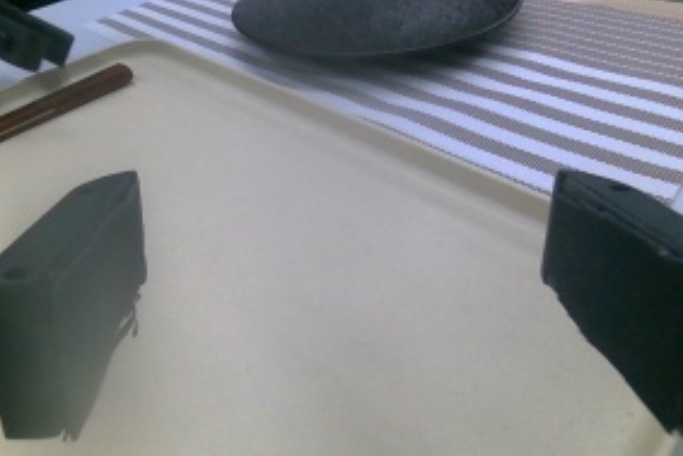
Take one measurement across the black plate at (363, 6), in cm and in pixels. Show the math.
True size ≈ 20.2 cm
Edges: (235, 6), (517, 6)
Apparent size = 517 - 235 = 282 px
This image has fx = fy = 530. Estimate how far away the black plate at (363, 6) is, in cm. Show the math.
Depth = focal length × true size / apparent size = 530 × 20.2 / 282 = 38.0 cm
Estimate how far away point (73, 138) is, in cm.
30.4
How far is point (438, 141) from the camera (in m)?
0.27
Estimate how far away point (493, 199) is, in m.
0.22
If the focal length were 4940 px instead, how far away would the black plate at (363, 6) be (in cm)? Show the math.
Depth = focal length × true size / apparent size = 4940 × 20.2 / 282 = 353.9 cm
